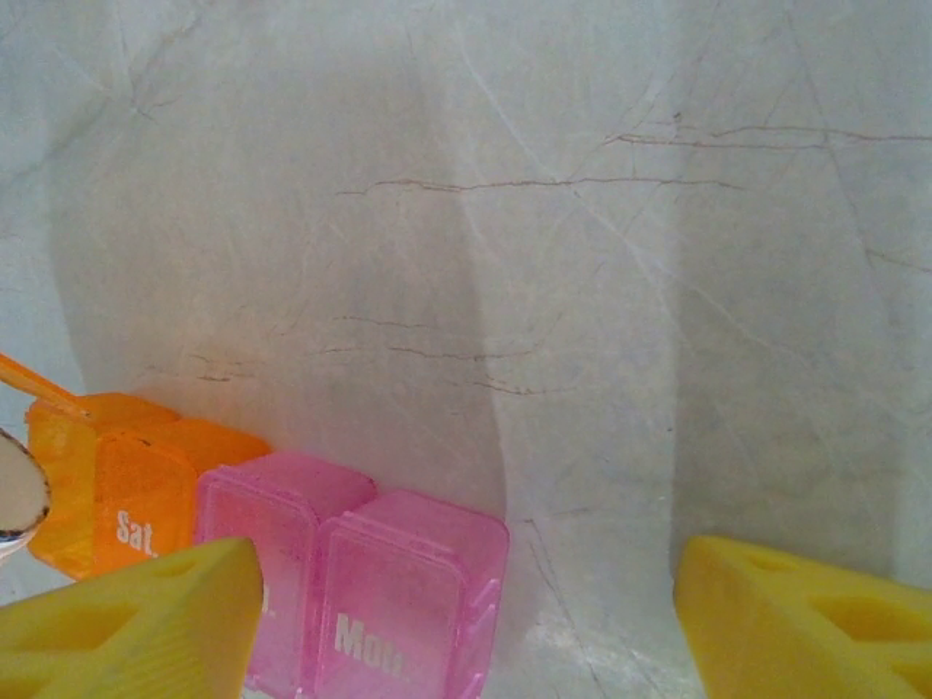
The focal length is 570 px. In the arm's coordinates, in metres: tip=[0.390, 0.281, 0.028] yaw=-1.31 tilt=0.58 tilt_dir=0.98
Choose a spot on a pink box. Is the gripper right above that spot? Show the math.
Pink box: pixel (273, 501)
Going straight down, the gripper lands at: (468, 567)
Error right in the picture ≈ -0.034 m
Error up in the picture ≈ 0.009 m
Picture right, in the arm's axes = (cos(yaw), sin(yaw)) = (cos(-1.31), sin(-1.31)) = (0.258, -0.966)
Picture up, in the arm's axes = (-sin(yaw), cos(yaw)) = (0.966, 0.258)
Move = error right · picture right + error up · picture up = -0.034 · (0.258, -0.966) + 0.009 · (0.966, 0.258) = (0.000, 0.035) m
New position = tip + move = (0.390, 0.281) + (0.000, 0.035) = (0.390, 0.316) m
Distance to move = √(0.000² + 0.035²) = 0.035 m
Lined up (within 0.02 m)? 0.035 ≥ 0.02, so no
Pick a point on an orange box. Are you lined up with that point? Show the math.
Orange box: pixel (150, 466)
Going straight down, the gripper lands at: (468, 567)
Error right in the picture ≈ -0.065 m
Error up in the picture ≈ 0.012 m
Picture right, in the arm's axes = (cos(yaw), sin(yaw)) = (cos(-1.31), sin(-1.31)) = (0.258, -0.966)
Picture up, in the arm's axes = (-sin(yaw), cos(yaw)) = (0.966, 0.258)
Move = error right · picture right + error up · picture up = -0.065 · (0.258, -0.966) + 0.012 · (0.966, 0.258) = (-0.005, 0.066) m
New position = tip + move = (0.390, 0.281) + (-0.005, 0.066) = (0.385, 0.347) m
Distance to move = √((-0.005)² + 0.066²) = 0.066 m
Lined up (within 0.02 m)? 0.066 ≥ 0.02, so no
